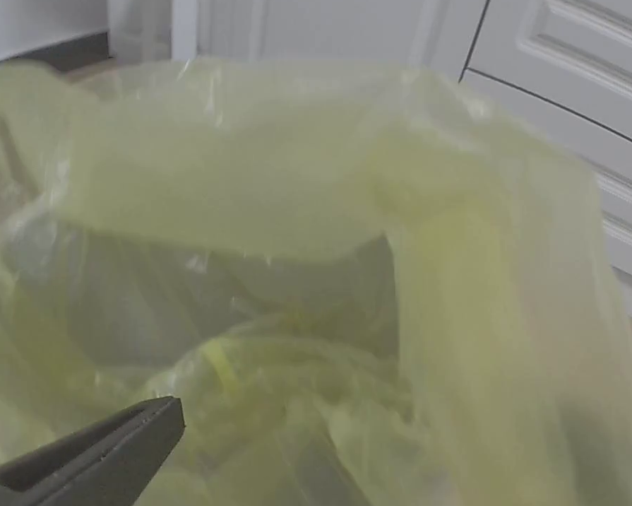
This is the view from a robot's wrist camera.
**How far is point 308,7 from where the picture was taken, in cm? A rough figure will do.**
About 48 cm.

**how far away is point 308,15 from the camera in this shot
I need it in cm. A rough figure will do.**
About 49 cm.

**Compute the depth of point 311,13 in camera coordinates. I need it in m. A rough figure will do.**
About 0.48 m.

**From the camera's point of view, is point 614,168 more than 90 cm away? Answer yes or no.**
No.

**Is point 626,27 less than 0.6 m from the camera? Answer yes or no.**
Yes.

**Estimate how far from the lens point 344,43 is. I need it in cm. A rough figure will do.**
About 49 cm.

